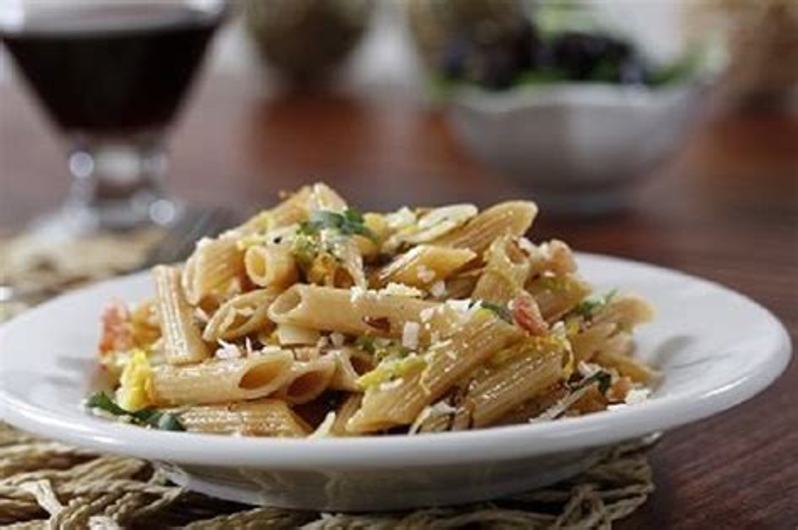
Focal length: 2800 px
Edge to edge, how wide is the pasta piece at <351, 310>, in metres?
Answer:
0.011m
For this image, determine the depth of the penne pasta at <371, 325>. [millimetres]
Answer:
784mm
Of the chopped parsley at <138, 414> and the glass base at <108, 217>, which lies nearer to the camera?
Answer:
the chopped parsley
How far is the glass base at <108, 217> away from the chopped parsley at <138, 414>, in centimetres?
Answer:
35.5cm
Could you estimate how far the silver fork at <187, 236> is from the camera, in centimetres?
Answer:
102.2cm
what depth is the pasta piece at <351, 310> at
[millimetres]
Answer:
786mm
